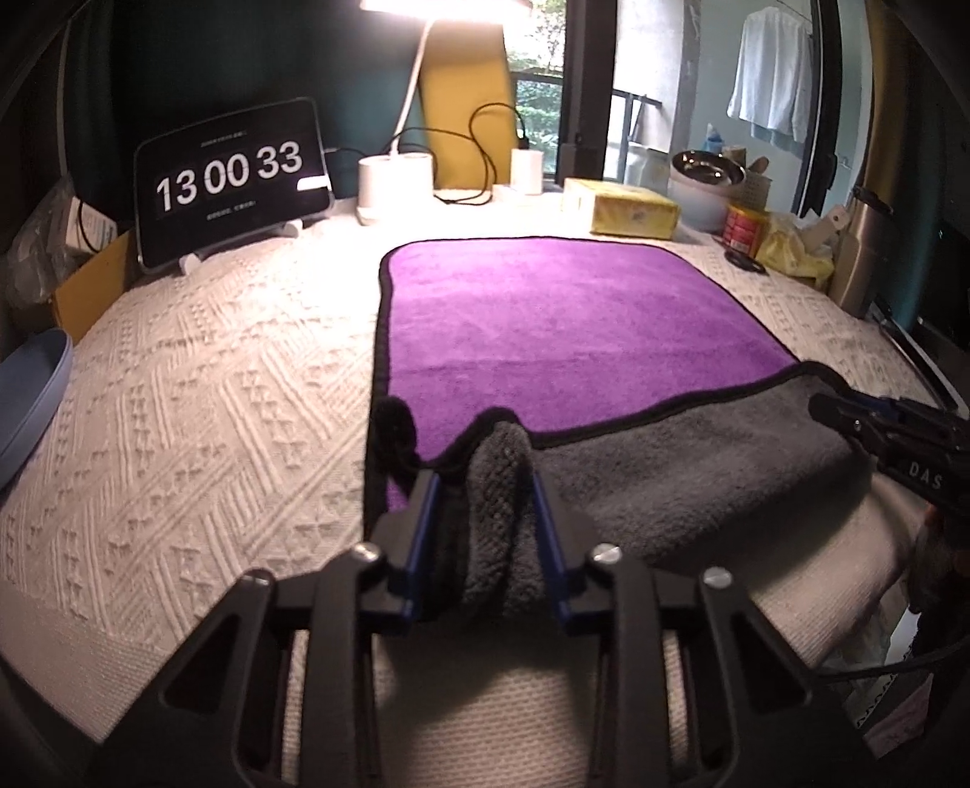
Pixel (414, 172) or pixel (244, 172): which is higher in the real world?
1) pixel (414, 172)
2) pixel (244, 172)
2)
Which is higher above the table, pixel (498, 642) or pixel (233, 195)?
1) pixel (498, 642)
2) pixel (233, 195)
2)
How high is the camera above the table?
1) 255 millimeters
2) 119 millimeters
2)
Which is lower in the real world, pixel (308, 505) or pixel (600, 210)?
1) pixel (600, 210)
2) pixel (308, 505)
2)
